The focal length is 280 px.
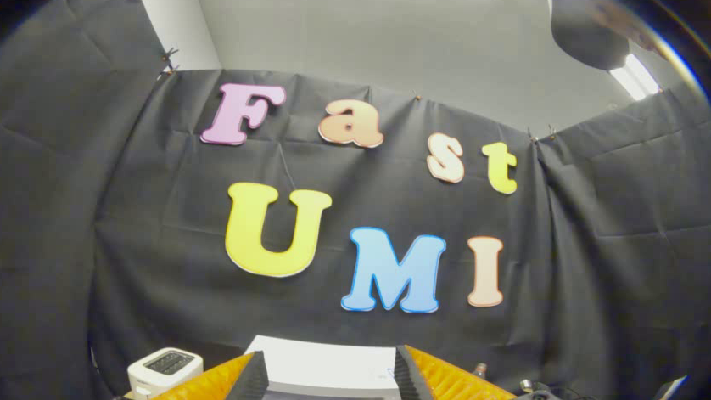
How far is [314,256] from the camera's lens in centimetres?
86.8

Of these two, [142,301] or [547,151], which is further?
[547,151]

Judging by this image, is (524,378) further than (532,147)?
No

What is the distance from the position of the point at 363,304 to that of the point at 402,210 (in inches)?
16.12

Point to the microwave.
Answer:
(328, 399)

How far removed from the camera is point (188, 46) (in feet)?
4.90

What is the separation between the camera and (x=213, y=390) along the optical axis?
77mm

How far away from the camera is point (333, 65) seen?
2275mm

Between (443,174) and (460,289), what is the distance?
518 millimetres

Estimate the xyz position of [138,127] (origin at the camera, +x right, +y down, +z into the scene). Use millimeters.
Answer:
(-853, -371, 801)

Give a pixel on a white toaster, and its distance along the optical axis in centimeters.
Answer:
[164,369], 39.1 centimeters

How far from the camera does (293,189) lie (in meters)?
0.94

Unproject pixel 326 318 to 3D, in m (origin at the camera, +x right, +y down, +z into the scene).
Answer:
(-0.090, 0.437, 0.801)

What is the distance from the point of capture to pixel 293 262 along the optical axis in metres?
0.83

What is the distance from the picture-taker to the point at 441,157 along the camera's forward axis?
1.09 meters

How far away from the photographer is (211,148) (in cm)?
91.4

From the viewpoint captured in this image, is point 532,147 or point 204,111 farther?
point 532,147

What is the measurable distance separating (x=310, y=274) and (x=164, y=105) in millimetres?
1012

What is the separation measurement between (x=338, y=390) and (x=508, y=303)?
87.5 centimetres
